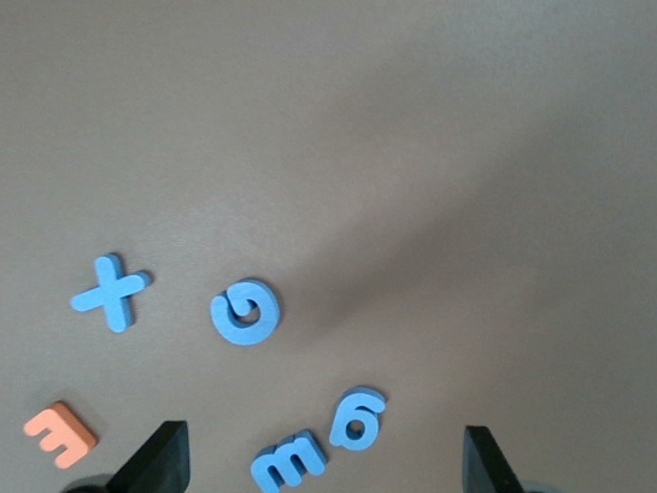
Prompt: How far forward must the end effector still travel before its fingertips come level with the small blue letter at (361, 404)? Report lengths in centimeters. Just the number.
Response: 7.5

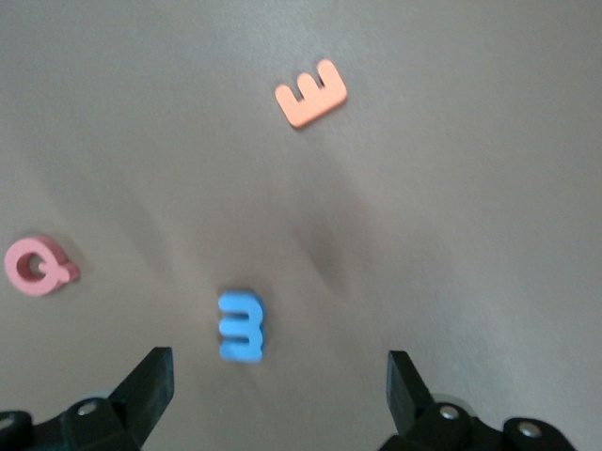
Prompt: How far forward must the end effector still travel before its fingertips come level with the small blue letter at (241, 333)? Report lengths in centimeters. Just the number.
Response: 3.4

